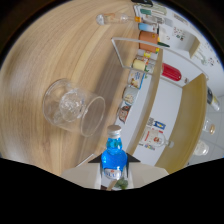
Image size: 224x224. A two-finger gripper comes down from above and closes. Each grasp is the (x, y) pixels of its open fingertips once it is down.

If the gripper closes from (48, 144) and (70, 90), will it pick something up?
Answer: No

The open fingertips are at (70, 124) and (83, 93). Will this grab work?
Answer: No

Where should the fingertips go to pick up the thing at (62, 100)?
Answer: [[67, 135], [88, 82]]

